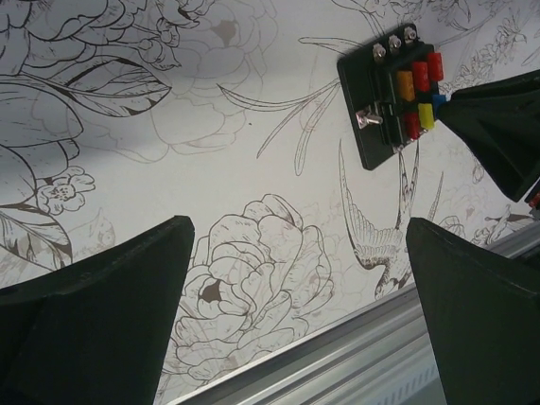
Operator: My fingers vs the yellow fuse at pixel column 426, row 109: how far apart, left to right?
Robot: right: 0.090 m
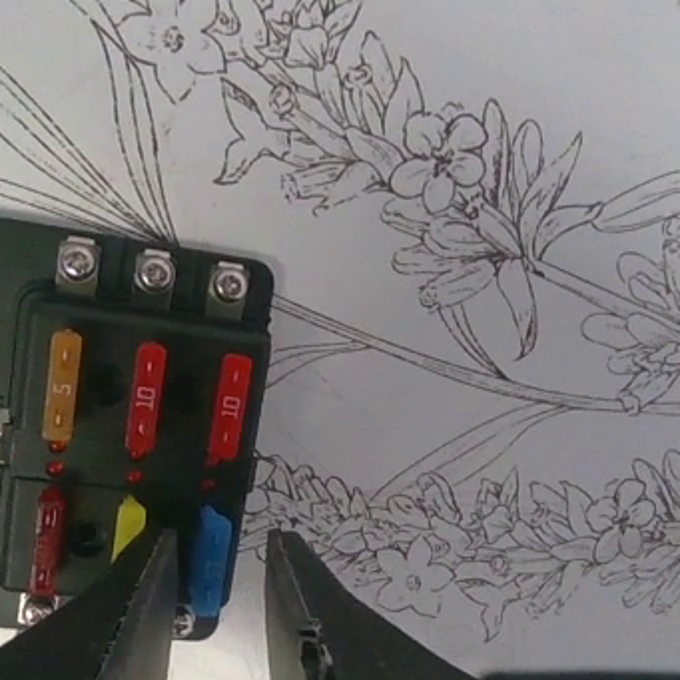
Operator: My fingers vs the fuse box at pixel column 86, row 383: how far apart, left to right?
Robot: left: 0.022 m
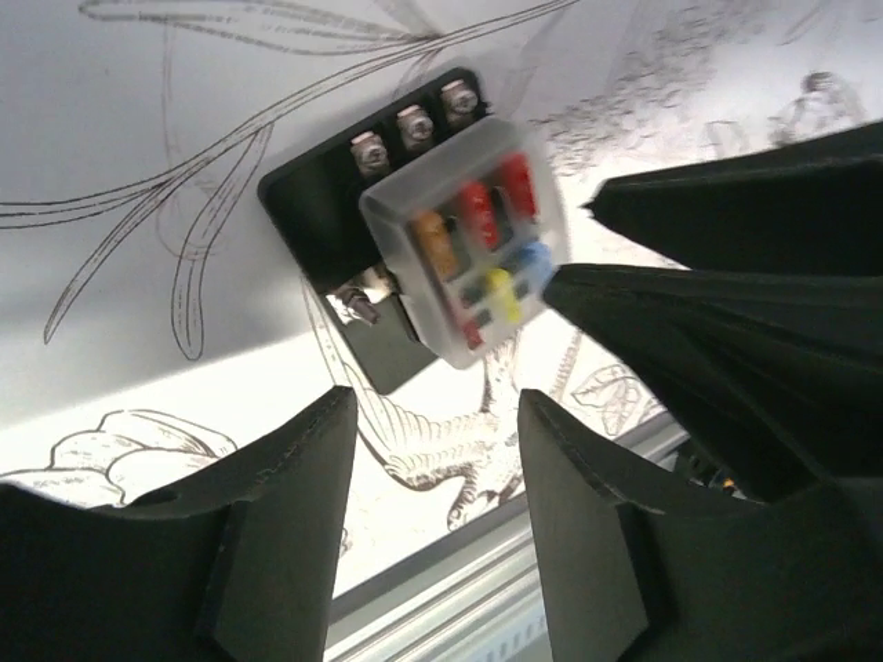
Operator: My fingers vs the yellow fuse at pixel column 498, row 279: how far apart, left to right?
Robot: right: 0.023 m
